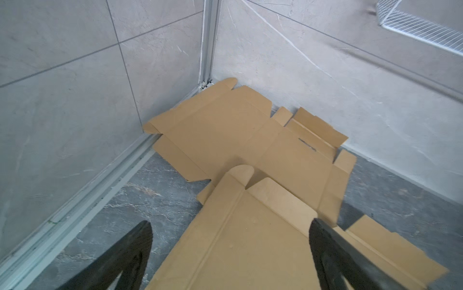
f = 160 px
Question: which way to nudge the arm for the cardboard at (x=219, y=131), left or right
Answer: left

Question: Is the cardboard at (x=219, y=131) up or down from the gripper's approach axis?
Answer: down

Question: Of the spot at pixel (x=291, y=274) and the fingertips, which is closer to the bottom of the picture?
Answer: the spot at pixel (x=291, y=274)

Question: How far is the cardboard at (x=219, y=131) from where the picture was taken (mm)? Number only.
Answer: 424

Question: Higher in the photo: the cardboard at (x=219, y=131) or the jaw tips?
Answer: the cardboard at (x=219, y=131)

